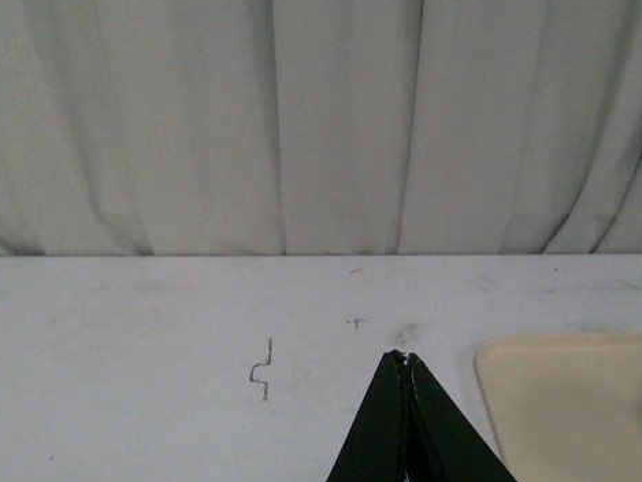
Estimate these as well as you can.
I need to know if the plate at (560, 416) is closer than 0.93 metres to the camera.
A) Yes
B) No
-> A)
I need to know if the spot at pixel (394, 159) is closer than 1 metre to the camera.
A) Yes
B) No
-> A)
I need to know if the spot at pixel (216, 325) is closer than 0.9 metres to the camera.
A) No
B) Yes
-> B)
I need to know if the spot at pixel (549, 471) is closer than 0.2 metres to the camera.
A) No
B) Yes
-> A)
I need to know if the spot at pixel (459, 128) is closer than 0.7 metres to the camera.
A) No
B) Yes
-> B)
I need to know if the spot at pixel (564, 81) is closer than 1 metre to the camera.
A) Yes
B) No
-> A)
